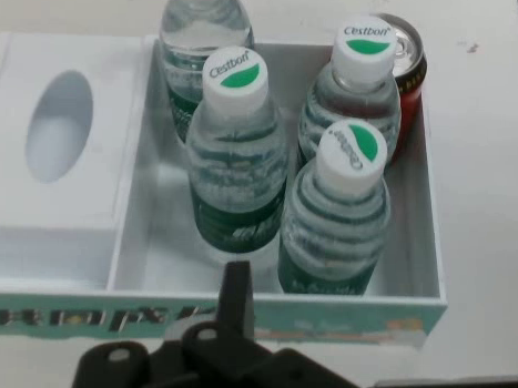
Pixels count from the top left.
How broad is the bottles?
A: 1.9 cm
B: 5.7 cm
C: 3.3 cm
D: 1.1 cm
B: 5.7 cm
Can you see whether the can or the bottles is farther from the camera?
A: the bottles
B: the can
B: the can
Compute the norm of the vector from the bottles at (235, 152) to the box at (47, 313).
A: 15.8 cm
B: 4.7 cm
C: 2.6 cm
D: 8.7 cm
A: 15.8 cm
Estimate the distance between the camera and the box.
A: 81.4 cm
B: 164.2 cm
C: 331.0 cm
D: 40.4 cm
D: 40.4 cm
